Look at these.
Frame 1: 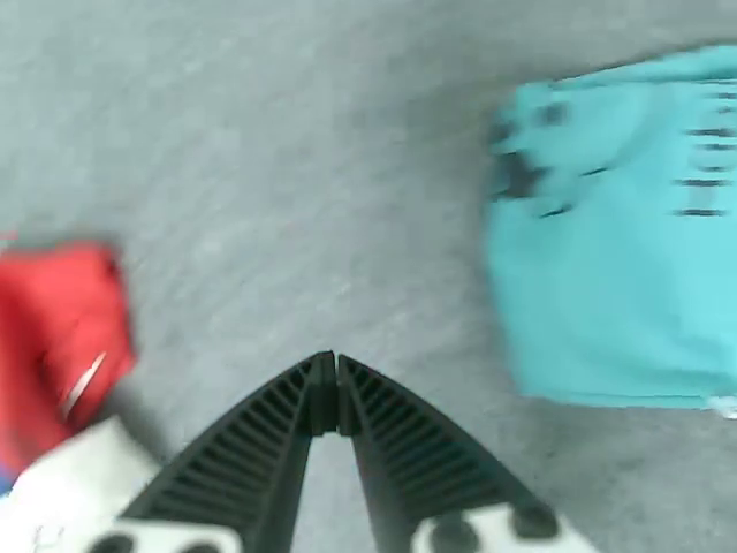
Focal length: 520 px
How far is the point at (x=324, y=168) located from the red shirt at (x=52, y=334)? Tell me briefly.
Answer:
Best guess: 6.2 inches.
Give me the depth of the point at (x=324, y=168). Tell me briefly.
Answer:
Approximately 10.5 inches.
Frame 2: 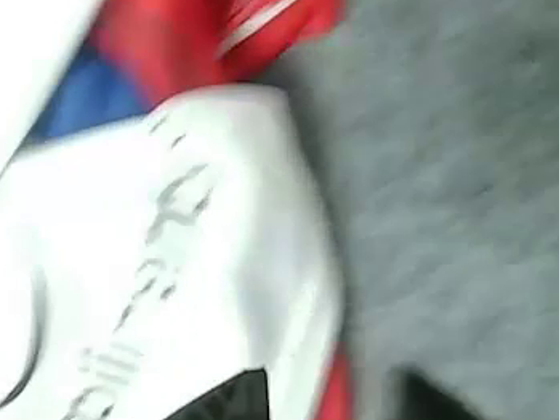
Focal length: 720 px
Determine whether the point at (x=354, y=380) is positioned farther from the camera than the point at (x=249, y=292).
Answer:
yes
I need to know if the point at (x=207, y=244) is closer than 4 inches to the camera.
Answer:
no
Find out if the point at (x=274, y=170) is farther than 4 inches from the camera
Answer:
yes
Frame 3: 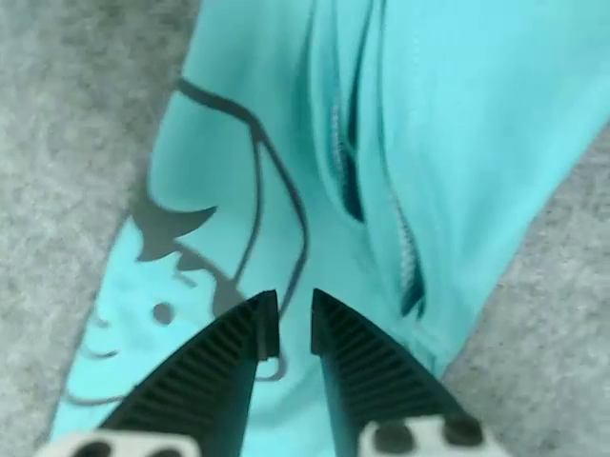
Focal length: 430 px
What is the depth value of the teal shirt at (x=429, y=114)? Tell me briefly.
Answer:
5.6 inches, roughly.
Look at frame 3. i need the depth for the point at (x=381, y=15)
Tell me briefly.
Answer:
5.3 inches.
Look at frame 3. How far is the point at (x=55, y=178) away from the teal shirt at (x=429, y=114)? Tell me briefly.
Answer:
I'd say 5.3 inches.
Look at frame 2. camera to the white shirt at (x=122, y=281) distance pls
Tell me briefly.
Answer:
The camera is 8.0 inches from the white shirt at (x=122, y=281).
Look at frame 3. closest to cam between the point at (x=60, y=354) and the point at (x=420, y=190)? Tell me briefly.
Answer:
The point at (x=420, y=190) is closer.
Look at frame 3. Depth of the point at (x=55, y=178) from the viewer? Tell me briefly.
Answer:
The depth is 6.2 inches.
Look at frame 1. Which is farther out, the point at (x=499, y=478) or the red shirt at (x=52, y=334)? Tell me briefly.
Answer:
The red shirt at (x=52, y=334) is more distant.
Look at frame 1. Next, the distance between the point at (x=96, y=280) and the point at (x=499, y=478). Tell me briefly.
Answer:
Roughly 9.2 inches.
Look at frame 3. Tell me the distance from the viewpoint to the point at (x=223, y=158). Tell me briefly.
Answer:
5.9 inches or so.
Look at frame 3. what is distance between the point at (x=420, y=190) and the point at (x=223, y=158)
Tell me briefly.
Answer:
2.7 inches
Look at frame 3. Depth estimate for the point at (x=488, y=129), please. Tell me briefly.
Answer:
Looks like 5.6 inches.
